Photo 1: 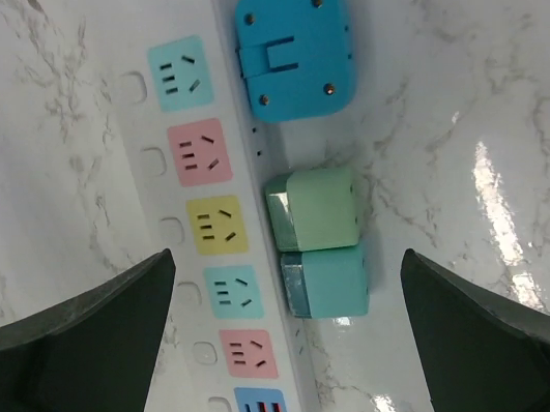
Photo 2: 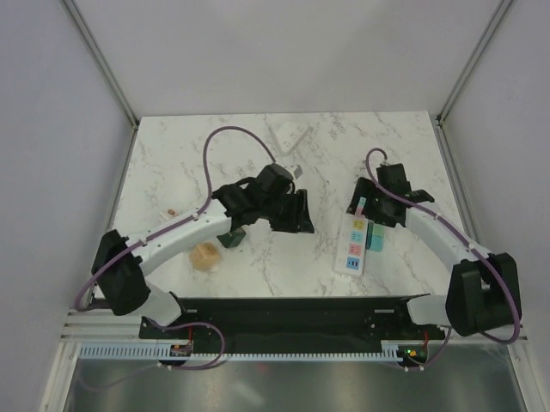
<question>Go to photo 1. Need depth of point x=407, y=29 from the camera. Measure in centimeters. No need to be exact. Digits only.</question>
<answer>20</answer>
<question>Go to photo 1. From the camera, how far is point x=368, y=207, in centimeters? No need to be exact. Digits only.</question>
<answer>23</answer>
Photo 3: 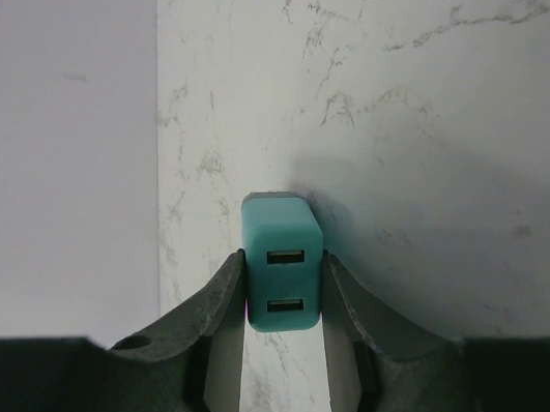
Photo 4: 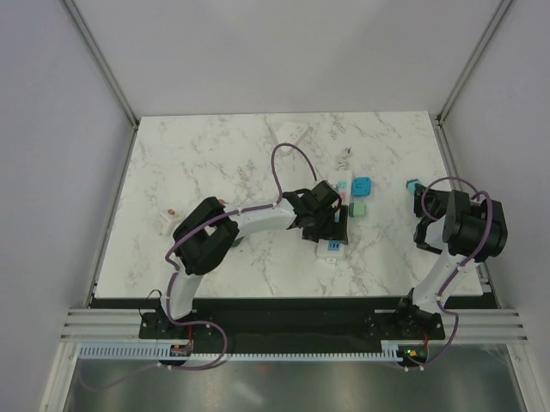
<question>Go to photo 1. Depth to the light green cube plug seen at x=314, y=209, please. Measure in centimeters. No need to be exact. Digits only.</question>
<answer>21</answer>
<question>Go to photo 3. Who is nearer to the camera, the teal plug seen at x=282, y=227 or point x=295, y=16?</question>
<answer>teal plug seen at x=282, y=227</answer>
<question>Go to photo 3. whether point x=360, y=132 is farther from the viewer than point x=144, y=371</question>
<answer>Yes</answer>
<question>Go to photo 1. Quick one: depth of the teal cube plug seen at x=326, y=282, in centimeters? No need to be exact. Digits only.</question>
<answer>22</answer>
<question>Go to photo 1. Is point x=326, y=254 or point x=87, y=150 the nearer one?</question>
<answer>point x=326, y=254</answer>
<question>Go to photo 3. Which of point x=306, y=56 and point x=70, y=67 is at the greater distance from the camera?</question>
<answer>point x=70, y=67</answer>
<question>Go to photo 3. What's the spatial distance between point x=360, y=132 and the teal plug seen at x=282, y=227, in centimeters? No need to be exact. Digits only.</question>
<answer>4</answer>
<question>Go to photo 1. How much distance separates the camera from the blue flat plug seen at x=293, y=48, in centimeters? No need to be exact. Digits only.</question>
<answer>20</answer>
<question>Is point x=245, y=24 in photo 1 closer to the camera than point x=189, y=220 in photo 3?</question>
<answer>Yes</answer>
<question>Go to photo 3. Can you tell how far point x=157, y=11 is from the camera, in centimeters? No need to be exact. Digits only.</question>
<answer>41</answer>
